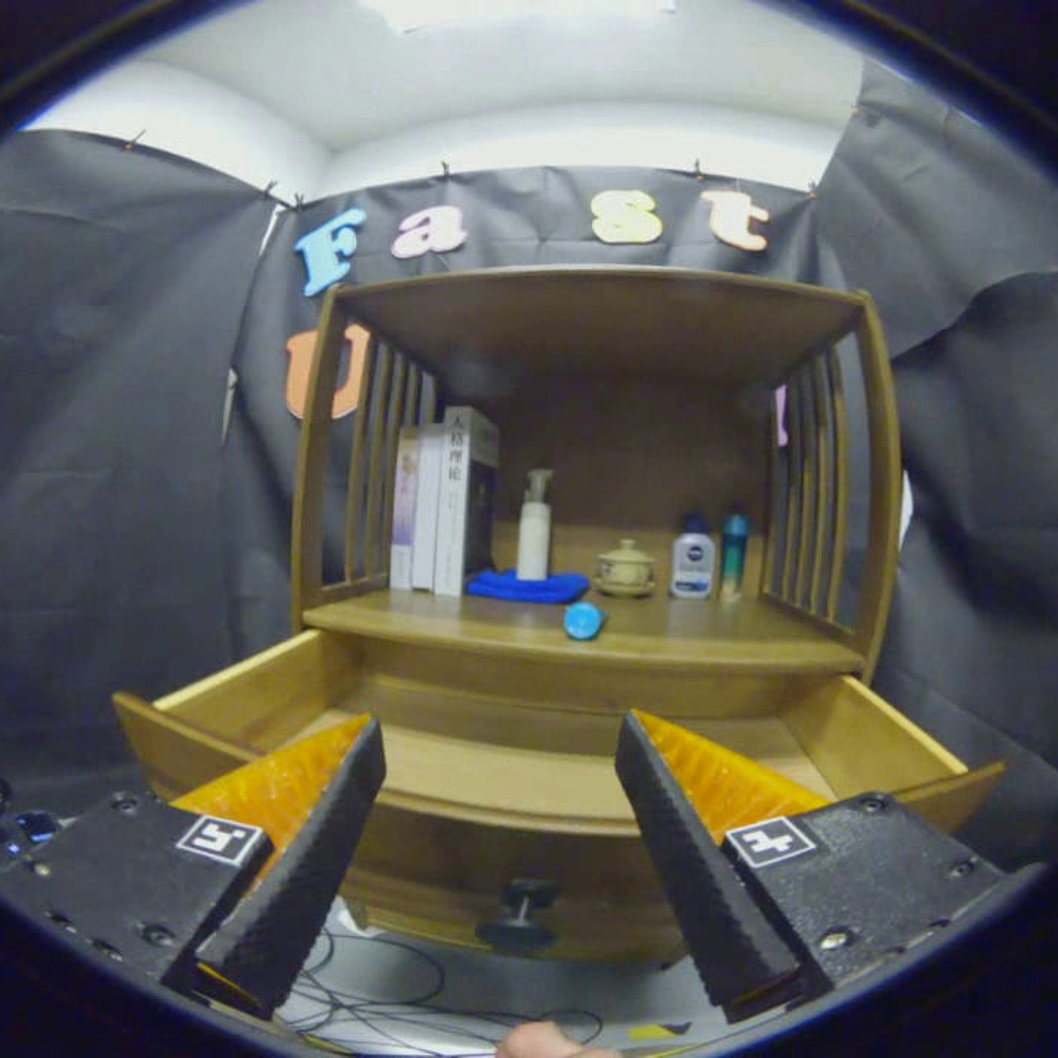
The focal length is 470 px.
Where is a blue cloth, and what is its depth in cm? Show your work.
Position in the image: (560, 589)
Edges: (468, 584), (587, 589)
Size in pixels = √((587 - 468)² + (589 - 584)²) = 119 px
Actual size ≈ 14.9 cm
Distance = focal length × actual size / size in pixels = 470 × 14.9 / 119 = 58.8 cm
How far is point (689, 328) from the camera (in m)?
0.449
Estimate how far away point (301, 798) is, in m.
0.087
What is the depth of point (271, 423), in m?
1.063
